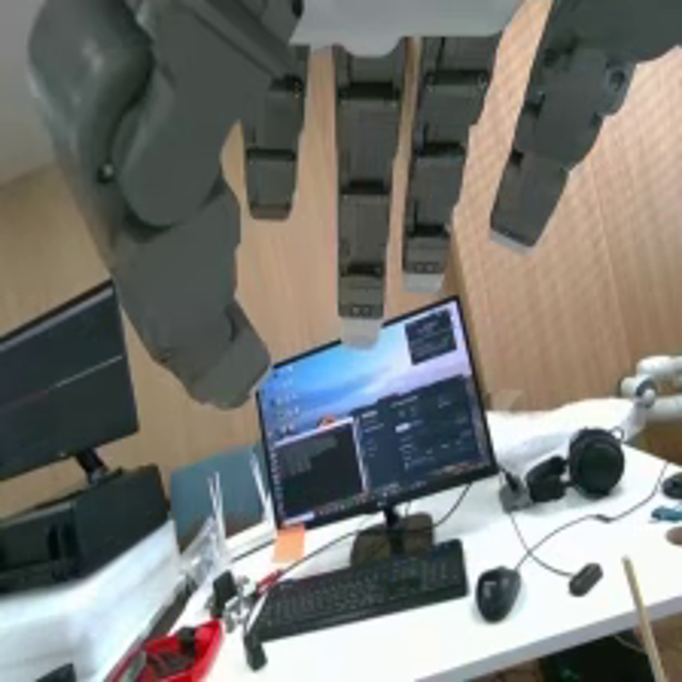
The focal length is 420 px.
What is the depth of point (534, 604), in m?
0.655
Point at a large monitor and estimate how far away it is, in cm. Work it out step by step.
Location: (345, 430)
Edges: (267, 442), (476, 389)
Span in the image = sqrt((476 - 267)^2 + (442 - 389)^2) = 216 px
Actual span ≈ 51.6 cm
Depth = focal length * actual span / span in the image = 420 * 51.6 / 216 = 100.3 cm
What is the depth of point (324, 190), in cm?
281.2
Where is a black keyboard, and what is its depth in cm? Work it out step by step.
Location: (439, 573)
Edges: (260, 616), (464, 566)
Span in the image = sqrt((464 - 260)^2 + (616 - 566)^2) = 210 px
Actual span ≈ 42.2 cm
Depth = focal length * actual span / span in the image = 420 * 42.2 / 210 = 84.4 cm
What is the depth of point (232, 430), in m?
2.804
